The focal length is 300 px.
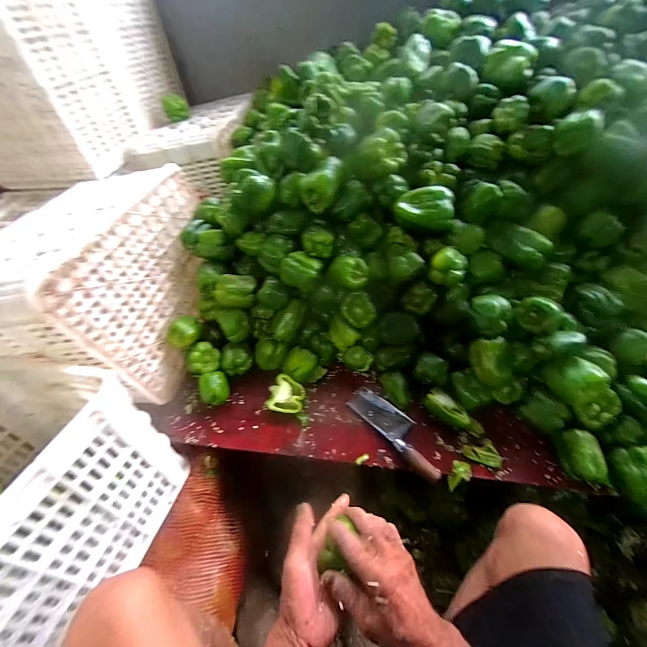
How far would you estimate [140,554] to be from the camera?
51.4 cm

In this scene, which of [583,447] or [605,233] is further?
[605,233]

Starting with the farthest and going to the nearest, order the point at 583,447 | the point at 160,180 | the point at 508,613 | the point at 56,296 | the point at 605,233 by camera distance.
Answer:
the point at 160,180, the point at 605,233, the point at 583,447, the point at 56,296, the point at 508,613

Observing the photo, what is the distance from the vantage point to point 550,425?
1.817ft

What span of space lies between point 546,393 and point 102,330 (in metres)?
0.814

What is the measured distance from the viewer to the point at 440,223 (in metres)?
0.603

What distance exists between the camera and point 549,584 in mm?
372

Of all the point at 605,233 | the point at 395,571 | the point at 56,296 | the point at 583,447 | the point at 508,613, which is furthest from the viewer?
the point at 605,233

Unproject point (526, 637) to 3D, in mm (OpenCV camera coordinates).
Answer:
(253, 389, 366)

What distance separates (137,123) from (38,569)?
1.103m

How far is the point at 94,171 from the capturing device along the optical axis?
2.679ft

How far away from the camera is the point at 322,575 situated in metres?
0.366

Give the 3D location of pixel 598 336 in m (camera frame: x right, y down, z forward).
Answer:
(0.566, 0.027, 0.593)

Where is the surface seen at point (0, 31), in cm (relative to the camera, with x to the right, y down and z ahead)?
(-65.5, -59.5, 61.9)

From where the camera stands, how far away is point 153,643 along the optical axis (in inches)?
11.63

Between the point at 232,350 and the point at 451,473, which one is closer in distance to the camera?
the point at 451,473

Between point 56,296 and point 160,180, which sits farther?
point 160,180

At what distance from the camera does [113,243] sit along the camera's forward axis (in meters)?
0.560

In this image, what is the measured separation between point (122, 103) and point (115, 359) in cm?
81.6

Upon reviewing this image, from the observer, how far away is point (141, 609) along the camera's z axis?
308 millimetres

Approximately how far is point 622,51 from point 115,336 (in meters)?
1.184

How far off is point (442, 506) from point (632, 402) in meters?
0.405

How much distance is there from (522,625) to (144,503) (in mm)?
580
